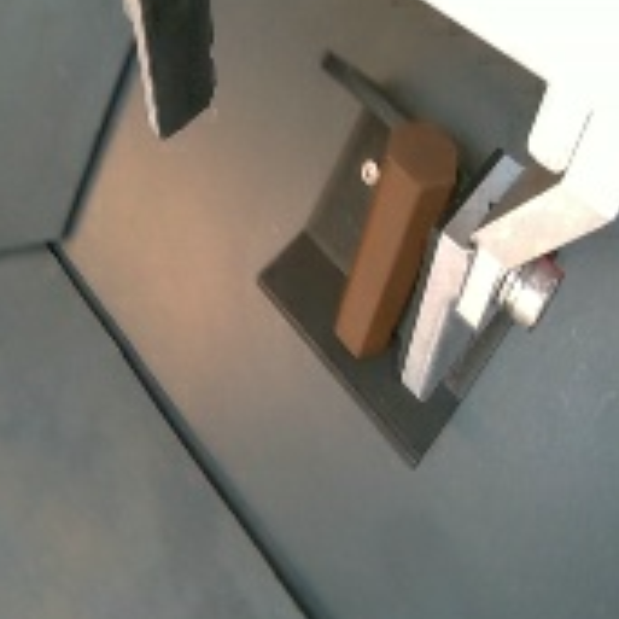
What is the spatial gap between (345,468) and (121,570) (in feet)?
0.516

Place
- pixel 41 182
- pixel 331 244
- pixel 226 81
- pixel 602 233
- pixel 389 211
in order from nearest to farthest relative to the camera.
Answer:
pixel 389 211 → pixel 602 233 → pixel 331 244 → pixel 226 81 → pixel 41 182

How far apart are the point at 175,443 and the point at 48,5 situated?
0.800 ft

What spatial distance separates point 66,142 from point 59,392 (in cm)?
14.1

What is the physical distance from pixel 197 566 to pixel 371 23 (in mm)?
277

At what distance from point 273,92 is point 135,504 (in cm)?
22.7

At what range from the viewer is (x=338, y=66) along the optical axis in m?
0.266

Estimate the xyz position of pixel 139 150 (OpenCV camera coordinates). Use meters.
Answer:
(-0.125, -0.088, 0.407)

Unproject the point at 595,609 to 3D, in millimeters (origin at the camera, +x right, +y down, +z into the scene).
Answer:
(147, 117, 299)

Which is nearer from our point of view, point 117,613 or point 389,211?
point 389,211

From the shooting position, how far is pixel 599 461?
11.58 inches

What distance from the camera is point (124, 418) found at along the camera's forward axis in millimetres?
401

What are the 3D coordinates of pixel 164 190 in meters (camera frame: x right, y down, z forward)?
(-0.104, -0.064, 0.400)

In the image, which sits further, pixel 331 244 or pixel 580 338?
pixel 331 244

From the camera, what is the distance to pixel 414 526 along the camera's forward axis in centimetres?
33.8

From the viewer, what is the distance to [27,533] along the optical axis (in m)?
0.366

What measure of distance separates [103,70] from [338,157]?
0.186 m

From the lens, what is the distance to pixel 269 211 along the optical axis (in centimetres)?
36.5

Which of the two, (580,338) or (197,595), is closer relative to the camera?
(580,338)

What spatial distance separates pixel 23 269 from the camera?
44.0 centimetres

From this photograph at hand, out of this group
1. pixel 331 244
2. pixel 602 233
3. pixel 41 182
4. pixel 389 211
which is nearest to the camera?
pixel 389 211

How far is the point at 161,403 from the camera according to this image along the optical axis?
41.7 cm

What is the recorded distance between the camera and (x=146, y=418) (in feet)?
1.322
